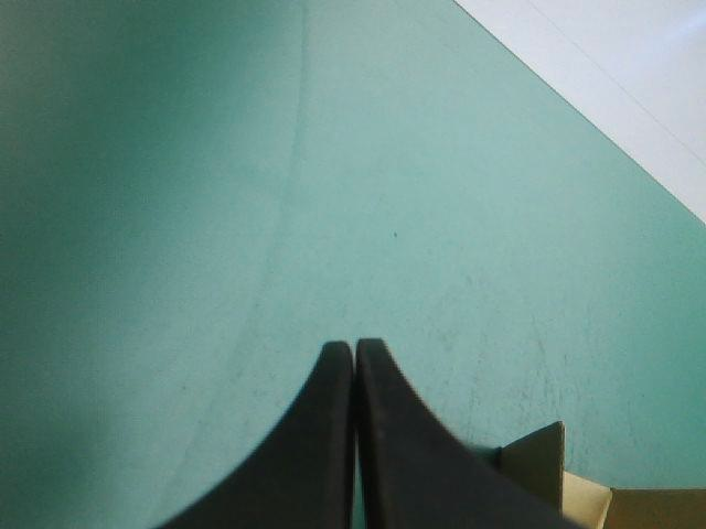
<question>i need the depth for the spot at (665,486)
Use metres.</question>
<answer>Depth: 0.431 metres.</answer>
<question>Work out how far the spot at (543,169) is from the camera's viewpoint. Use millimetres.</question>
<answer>Around 485 millimetres.</answer>
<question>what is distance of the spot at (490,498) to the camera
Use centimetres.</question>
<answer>I'd estimate 6.3 centimetres.</answer>
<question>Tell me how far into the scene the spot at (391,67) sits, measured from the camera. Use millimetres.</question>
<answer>That's 420 millimetres.</answer>
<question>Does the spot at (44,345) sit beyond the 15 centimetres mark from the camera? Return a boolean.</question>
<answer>True</answer>
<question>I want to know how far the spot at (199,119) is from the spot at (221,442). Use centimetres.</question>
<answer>Around 17.6 centimetres, point to point.</answer>
